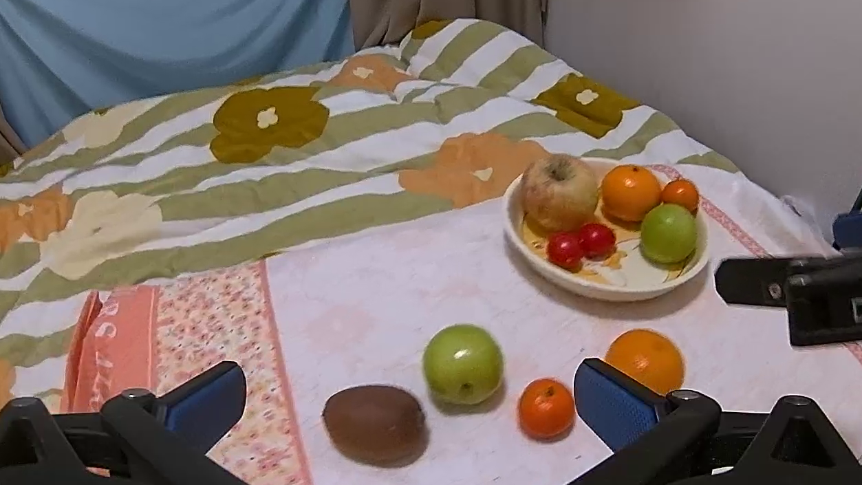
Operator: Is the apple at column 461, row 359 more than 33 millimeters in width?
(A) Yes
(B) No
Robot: (A)
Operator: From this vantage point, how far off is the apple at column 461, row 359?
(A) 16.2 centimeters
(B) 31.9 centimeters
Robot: (B)
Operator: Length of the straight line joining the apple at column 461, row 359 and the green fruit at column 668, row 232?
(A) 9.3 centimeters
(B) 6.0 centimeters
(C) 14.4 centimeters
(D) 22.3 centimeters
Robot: (D)
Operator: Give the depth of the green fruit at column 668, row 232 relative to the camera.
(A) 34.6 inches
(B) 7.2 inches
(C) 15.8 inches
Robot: (C)
